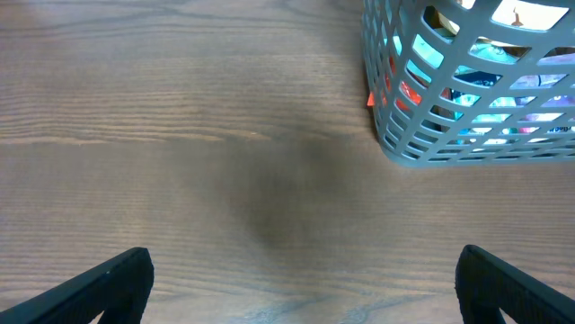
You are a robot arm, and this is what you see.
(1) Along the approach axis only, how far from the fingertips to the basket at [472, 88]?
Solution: That'd be 11.0 centimetres.
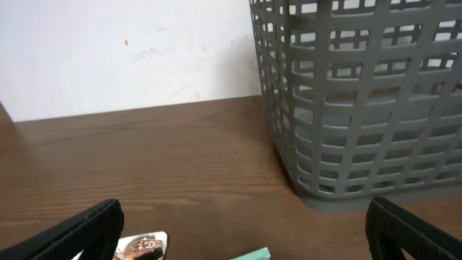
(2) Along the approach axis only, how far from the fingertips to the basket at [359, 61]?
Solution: That'd be 10.2 centimetres.
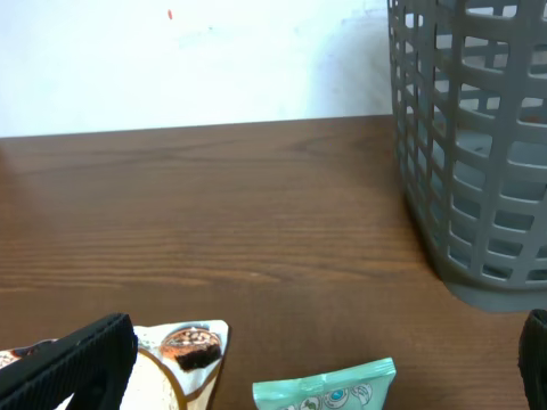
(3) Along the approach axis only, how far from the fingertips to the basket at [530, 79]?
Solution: That'd be 9.8 centimetres.
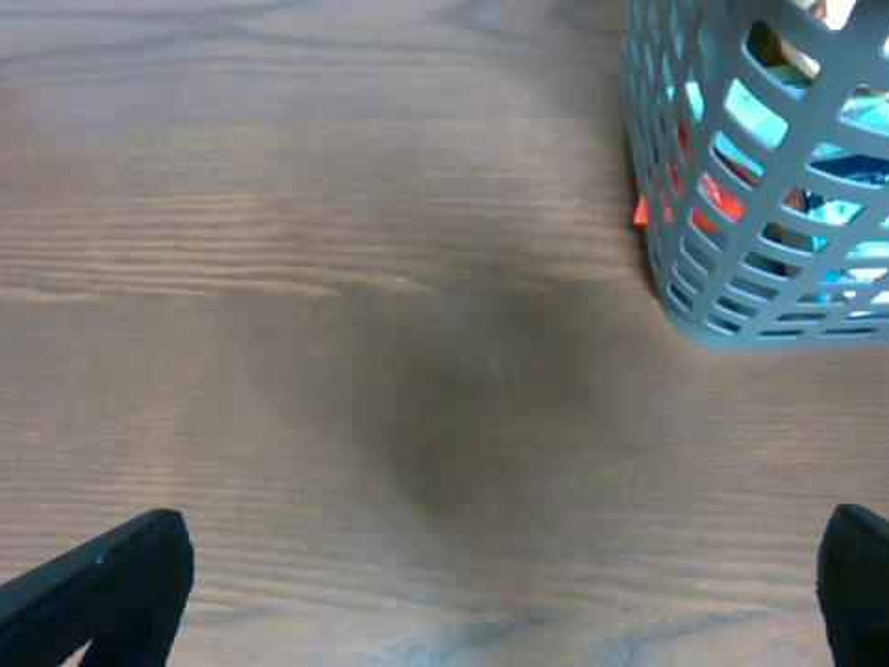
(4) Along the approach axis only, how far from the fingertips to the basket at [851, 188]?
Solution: That'd be 11.2 centimetres.
